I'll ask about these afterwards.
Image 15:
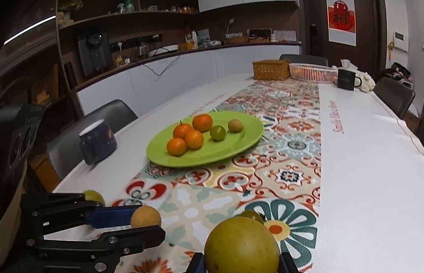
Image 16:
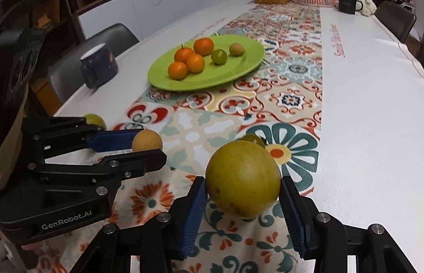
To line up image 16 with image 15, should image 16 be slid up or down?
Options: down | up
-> down
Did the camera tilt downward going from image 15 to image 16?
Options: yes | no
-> yes
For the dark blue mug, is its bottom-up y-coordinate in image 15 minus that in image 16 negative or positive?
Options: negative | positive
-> negative
